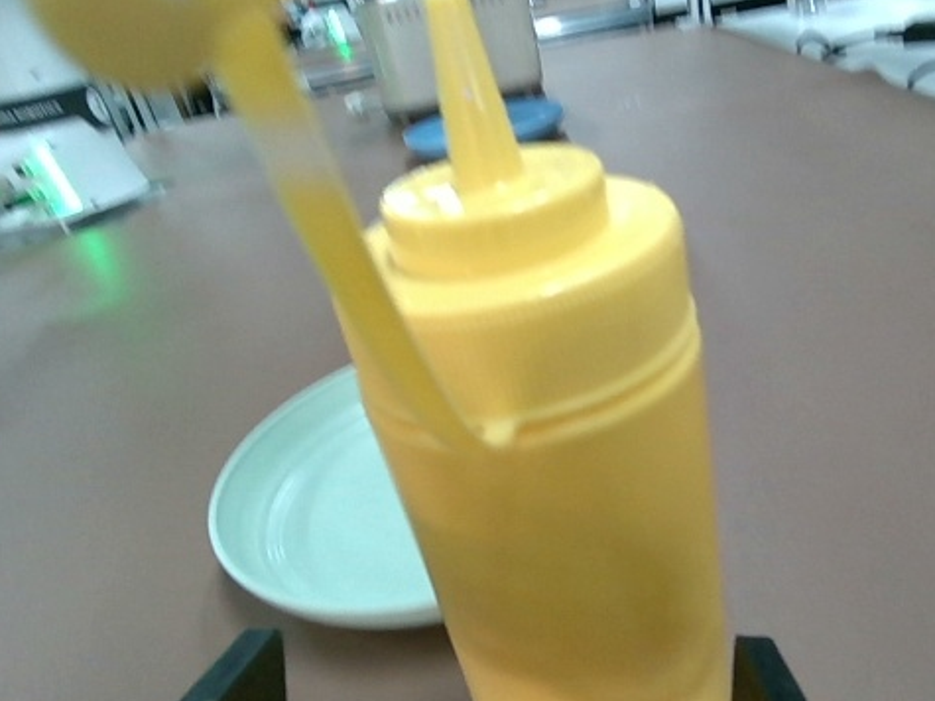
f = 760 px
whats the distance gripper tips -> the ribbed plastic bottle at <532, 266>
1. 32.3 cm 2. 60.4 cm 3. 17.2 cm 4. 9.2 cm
4.
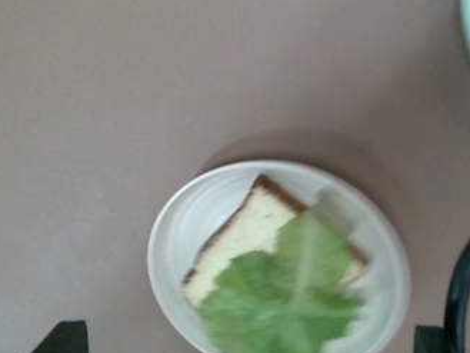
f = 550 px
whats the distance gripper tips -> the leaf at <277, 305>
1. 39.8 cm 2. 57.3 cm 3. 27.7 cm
3.
